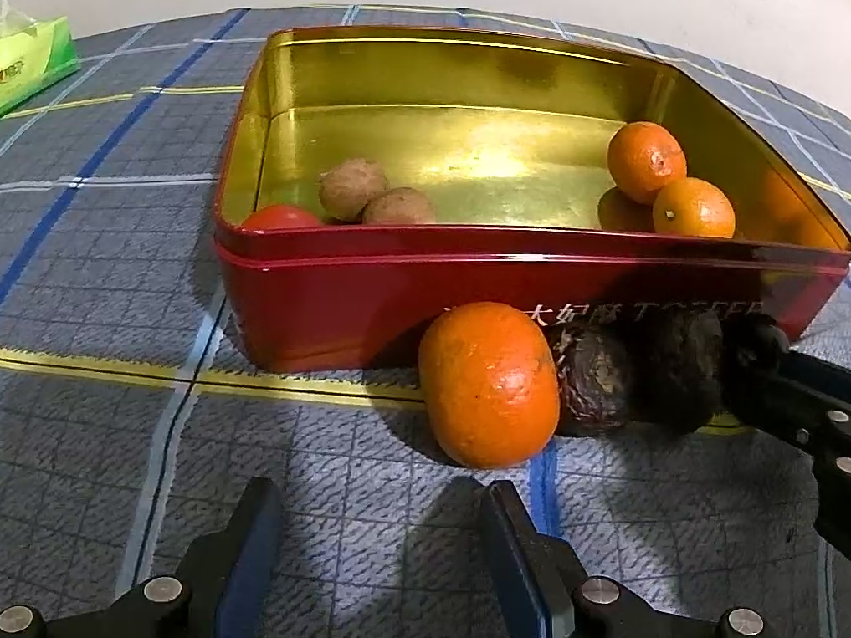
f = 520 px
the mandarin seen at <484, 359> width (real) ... 1.2 inches
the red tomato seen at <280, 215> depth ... 5.9 inches
